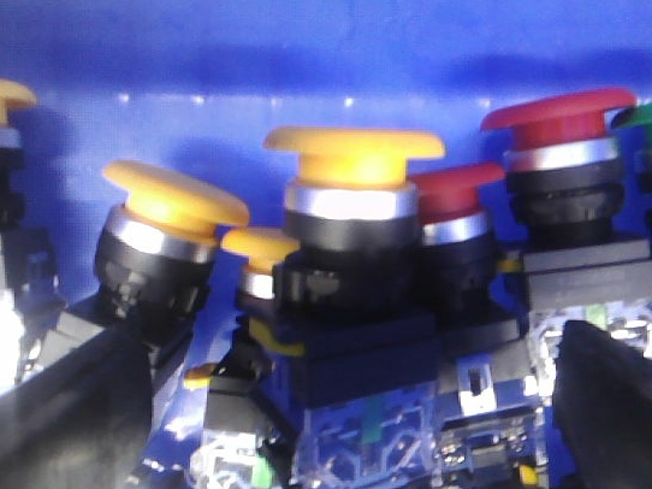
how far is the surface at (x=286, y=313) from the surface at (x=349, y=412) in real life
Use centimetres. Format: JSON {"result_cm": 2.4}
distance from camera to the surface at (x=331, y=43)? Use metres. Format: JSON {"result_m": 0.175}
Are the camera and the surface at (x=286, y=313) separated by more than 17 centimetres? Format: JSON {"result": false}
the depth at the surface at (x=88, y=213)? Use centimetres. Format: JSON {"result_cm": 17.6}
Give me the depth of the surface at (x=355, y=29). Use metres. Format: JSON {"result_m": 0.175}
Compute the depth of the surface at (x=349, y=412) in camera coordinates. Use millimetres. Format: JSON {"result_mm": 123}
